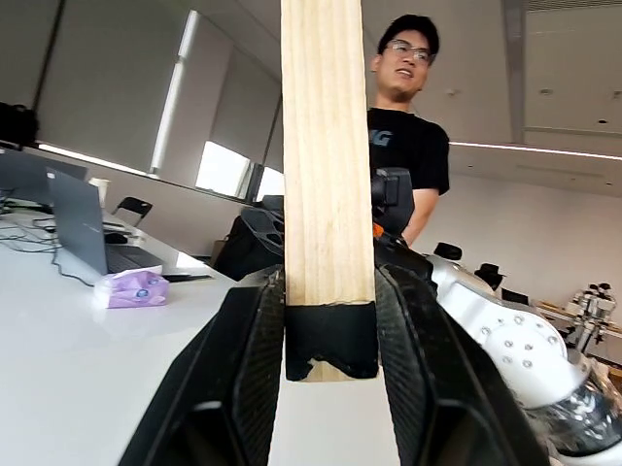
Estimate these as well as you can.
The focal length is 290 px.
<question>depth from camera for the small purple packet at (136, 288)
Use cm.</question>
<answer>approx. 64.6 cm</answer>
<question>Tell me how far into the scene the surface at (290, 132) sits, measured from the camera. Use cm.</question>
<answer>approx. 10.2 cm</answer>
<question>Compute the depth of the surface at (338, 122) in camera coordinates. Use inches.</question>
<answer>approx. 4.0 in</answer>
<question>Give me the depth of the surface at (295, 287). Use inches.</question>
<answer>approx. 3.7 in</answer>
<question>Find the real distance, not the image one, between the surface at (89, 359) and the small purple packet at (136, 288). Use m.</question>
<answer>approx. 0.224 m</answer>
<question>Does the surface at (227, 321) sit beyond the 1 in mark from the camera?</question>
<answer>yes</answer>
